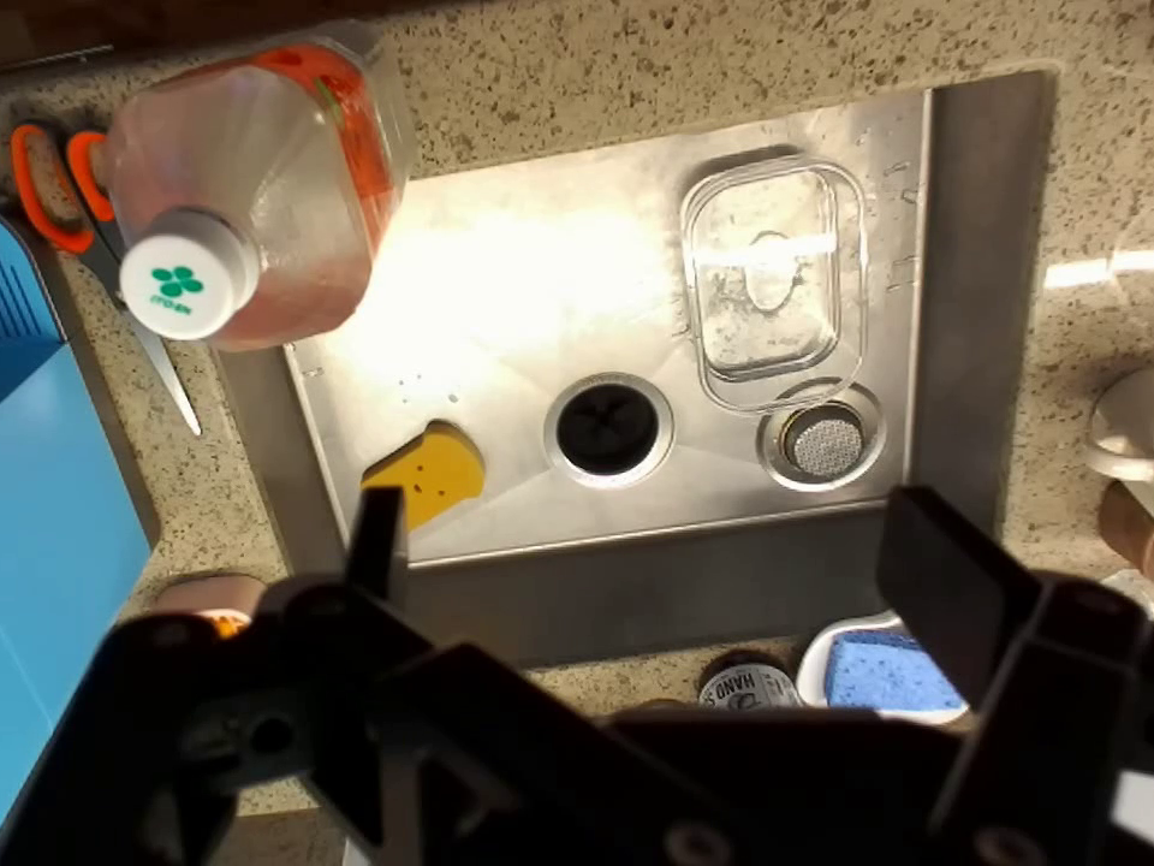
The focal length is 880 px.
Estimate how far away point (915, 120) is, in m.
0.649
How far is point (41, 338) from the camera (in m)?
0.520
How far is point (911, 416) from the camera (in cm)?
75.9
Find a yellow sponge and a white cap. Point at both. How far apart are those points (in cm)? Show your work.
Yellow sponge: at (434, 467), depth ~ 76.4 cm
White cap: at (194, 262), depth ~ 22.5 cm
Gap in the image plane ~ 7.8 cm
Depth gap = 76.4 - 22.5 = 53.9 cm
Total distance = sqrt(gap in the image plane**2 + depth gap**2) = sqrt(7.8**2 + 53.9**2) = 54.5 cm
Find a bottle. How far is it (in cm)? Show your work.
Position in the image: (257, 148)
Edges: (223, 62), (304, 336)
Span in pixels = sqrt((304 - 223)**2 + (336 - 62)**2) = 286 px
Actual span ~ 8.5 cm
Depth = focal length * actual span / span in pixels = 880 * 8.5 / 286 = 26.2 cm
